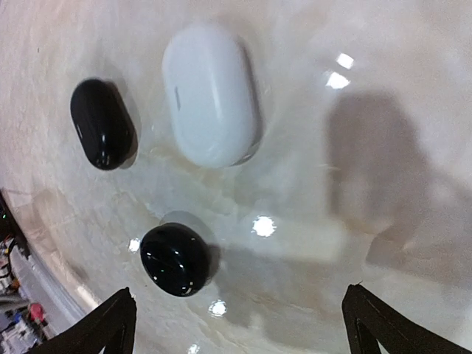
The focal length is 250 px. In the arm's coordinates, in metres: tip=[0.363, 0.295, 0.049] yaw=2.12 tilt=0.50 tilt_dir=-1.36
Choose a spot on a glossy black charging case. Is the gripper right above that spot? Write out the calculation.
Glossy black charging case: at (100, 117)
Spot straight below the gripper: (275, 254)
Gap right in the picture ≈ -0.105 m
Gap up in the picture ≈ 0.076 m
Picture right, in the arm's axes = (cos(yaw), sin(yaw)) = (cos(2.12), sin(2.12)) = (-0.522, 0.853)
Picture up, in the arm's axes = (-sin(yaw), cos(yaw)) = (-0.853, -0.522)
Move = gap right × picture right + gap up × picture up = -0.105 × (-0.522, 0.853) + 0.076 × (-0.853, -0.522) = (-0.010, -0.129) m
Goal = tip + move = (0.363, 0.295) + (-0.010, -0.129) = (0.353, 0.166) m
Length of the move = √((-0.010)² + (-0.129)²) = 0.129 m
Lined up (within 0.02 m)? 0.129 ≥ 0.02, so no
